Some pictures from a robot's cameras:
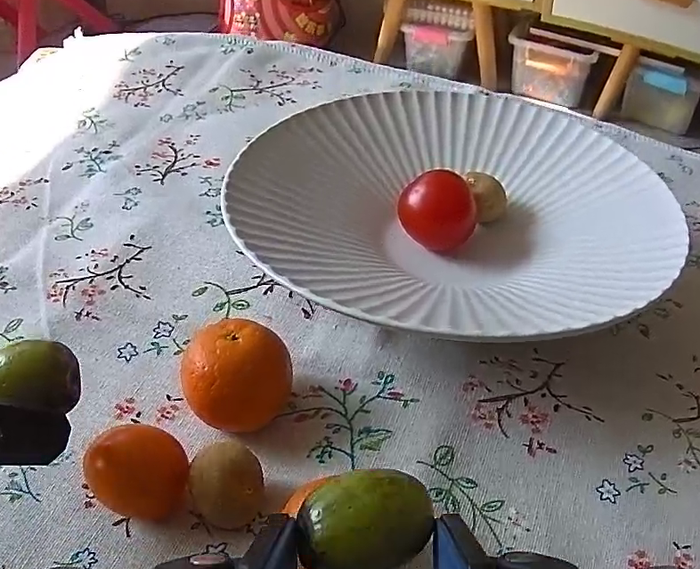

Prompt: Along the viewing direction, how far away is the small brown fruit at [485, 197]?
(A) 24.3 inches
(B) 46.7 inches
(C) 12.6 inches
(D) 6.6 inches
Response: C

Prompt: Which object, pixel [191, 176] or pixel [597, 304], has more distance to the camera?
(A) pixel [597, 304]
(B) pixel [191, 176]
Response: B

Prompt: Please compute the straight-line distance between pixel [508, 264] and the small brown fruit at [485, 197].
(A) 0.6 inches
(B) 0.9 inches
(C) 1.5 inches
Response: C

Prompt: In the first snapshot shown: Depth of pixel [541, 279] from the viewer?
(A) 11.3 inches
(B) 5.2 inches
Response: A

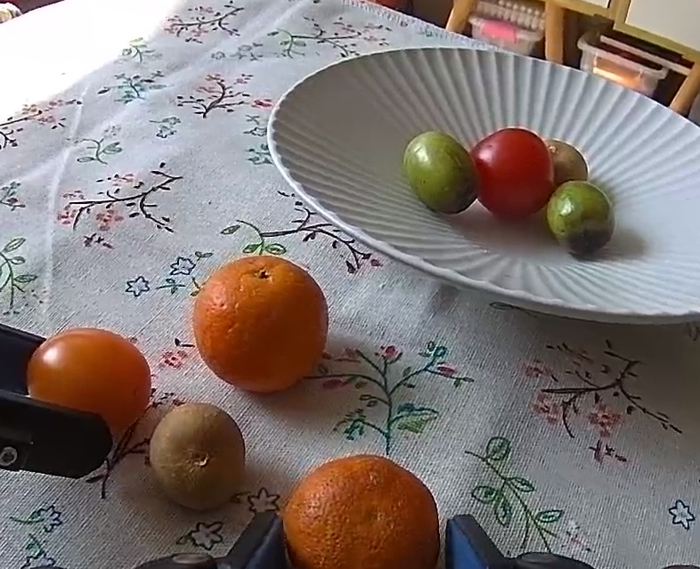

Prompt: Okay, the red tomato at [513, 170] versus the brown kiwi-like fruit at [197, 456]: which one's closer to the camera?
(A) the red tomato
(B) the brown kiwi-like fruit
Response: B

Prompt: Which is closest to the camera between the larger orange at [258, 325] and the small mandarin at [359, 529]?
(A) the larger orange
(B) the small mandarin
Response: B

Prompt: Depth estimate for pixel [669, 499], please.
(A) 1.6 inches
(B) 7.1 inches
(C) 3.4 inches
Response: B

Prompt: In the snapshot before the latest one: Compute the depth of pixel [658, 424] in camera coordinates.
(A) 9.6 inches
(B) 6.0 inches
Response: A

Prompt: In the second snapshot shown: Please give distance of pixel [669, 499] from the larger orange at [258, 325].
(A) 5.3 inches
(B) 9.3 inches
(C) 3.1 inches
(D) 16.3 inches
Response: A

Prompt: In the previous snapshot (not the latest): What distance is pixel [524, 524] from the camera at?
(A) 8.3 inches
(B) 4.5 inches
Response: A

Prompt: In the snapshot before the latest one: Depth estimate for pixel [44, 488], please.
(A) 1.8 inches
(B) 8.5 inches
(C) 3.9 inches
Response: B

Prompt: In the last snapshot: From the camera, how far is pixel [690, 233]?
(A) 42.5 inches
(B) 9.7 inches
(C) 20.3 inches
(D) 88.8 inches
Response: B

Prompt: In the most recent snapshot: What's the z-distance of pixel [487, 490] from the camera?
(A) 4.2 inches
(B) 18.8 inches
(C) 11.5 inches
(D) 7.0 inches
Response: D

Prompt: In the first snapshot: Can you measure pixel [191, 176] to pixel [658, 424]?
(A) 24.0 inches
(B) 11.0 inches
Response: B

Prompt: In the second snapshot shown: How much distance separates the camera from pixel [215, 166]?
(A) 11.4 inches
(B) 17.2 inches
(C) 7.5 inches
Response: A

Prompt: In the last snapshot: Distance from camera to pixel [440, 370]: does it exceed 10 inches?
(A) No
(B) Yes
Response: A

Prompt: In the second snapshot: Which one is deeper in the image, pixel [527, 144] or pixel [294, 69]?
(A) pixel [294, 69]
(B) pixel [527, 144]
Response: A

